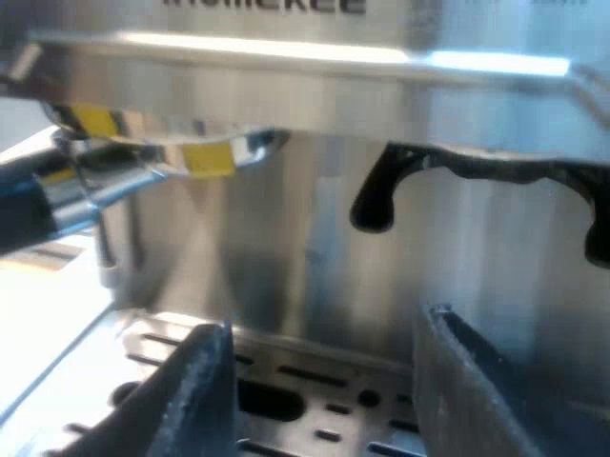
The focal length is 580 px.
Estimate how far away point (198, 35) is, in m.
0.115
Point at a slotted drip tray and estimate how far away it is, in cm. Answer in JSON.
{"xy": [312, 400], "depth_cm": 27.6}
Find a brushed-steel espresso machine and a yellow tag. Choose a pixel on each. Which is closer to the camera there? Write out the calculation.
Brushed-steel espresso machine: at (295, 230), depth ≈ 27.6 cm
Yellow tag: at (208, 161), depth ≈ 18.0 cm
Comparison: 18.0 < 27.6
Closer: yellow tag
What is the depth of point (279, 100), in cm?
11.8
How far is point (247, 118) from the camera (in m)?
0.123
